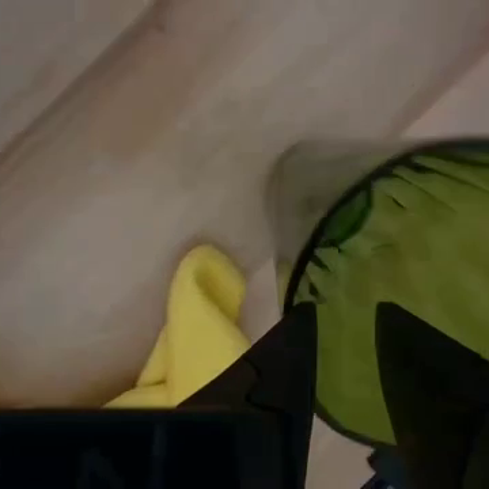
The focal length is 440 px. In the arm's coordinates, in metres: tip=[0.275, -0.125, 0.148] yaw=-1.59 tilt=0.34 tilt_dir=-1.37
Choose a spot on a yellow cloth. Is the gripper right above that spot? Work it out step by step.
Yellow cloth: pixel (201, 344)
Where the gripper would land: (235, 211)
Gap right in the picture ≈ -0.027 m
Gap up in the picture ≈ -0.068 m
Picture right, in the arm's axes = (cos(yaw), sin(yaw)) = (cos(-1.59), sin(-1.59)) = (-0.019, -1.000)
Picture up, in the arm's axes = (-sin(yaw), cos(yaw)) = (1.000, -0.019)
Move = gap right · picture right + gap up · picture up = -0.027 · (-0.019, -1.000) + (-0.068) · (1.000, -0.019) = (-0.067, 0.028) m
New position = tip + move = (0.275, -0.125) + (-0.067, 0.028) = (0.208, -0.097) m
Distance to move = √((-0.067)² + 0.028²) = 0.073 m
Lined up (within 0.02 m)? 0.073 ≥ 0.02, so no
